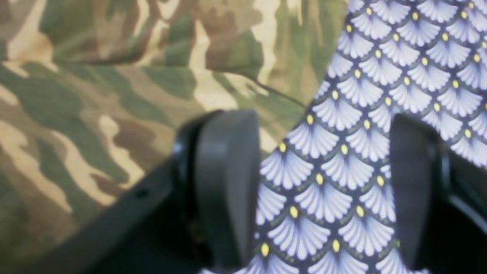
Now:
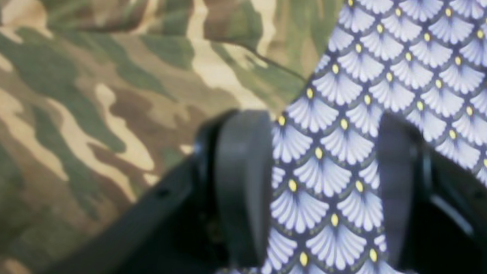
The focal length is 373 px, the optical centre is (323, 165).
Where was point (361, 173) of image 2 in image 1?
[362, 198]
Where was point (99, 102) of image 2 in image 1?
[103, 133]
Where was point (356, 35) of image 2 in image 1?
[355, 61]
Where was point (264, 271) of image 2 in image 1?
out of view
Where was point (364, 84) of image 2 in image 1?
[363, 109]
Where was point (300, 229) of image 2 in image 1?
[302, 255]
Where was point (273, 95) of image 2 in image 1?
[274, 122]
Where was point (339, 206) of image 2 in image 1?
[341, 231]
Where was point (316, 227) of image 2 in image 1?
[318, 254]
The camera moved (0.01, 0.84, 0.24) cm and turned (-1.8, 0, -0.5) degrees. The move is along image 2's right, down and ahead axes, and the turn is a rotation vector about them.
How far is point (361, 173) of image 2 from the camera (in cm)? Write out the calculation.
Same point in image 1: (362, 198)
Lens distortion: small
Without the rotation = (362, 198) rotated by (1.8, 0, 0.5) degrees = (362, 187)
Parallax in y = 187 − 173 = 14 px
Pixels from centre = 187 − 165 = 22 px
Depth = (focal length × move down − pixels from centre × move ahead) ÷ parallax = (373 × 0.84 − 22 × 0.24) ÷ 14 = (313.32 − 5.28) ÷ 14 = 308.04 ÷ 14 = 22.0 cm
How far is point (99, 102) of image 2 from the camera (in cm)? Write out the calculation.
Same point in image 1: (103, 133)
Lens distortion: small
Without the rotation = (103, 133) rotated by (1.8, 0, 0.5) degrees = (103, 119)
Parallax in y = 119 − 102 = 17 px
Pixels from centre = 119 − 165 = -46 px
Depth = (focal length × move down − pixels from centre × move ahead) ÷ parallax = (373 × 0.84 − (-46) × 0.24) ÷ 17 = (313.32 − (-11.04)) ÷ 17 = 324.36 ÷ 17 = 19.1 cm
